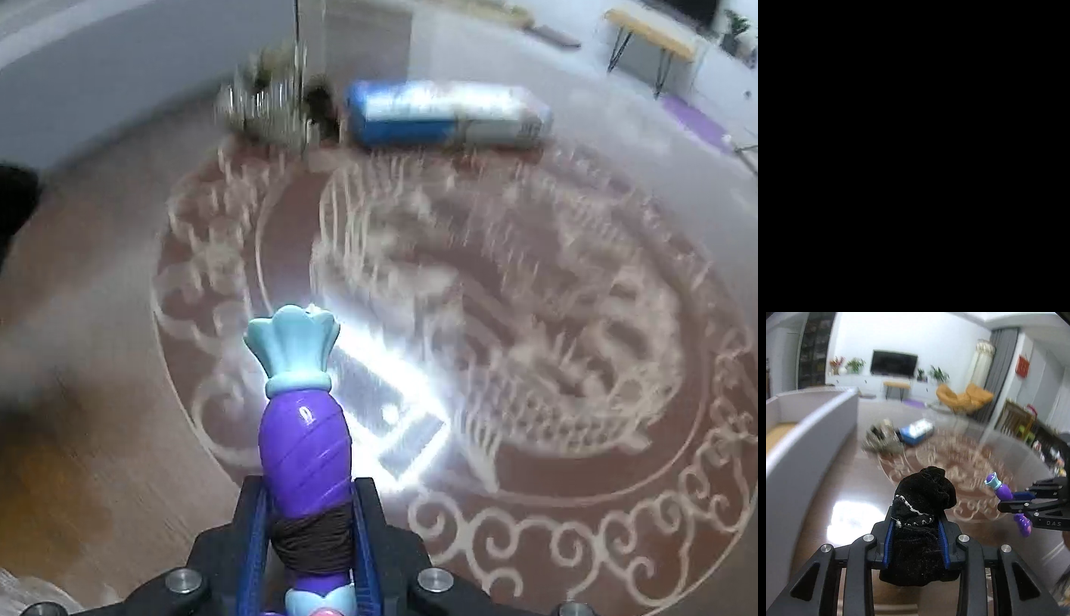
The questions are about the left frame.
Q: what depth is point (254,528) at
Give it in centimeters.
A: Point (254,528) sits 9.1 cm from the camera.
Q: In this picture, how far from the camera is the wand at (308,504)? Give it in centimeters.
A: The camera sees the wand at (308,504) at a depth of 9.5 cm.
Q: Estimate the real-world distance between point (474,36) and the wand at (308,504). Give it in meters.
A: distance from point (474,36) to the wand at (308,504) is roughly 0.542 m
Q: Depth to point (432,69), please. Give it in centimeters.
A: Point (432,69) is at a depth of 38.3 cm.
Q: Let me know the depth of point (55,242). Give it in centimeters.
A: Seen from the camera, point (55,242) lies at a depth of 21.6 cm.
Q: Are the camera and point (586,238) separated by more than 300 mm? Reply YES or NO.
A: NO
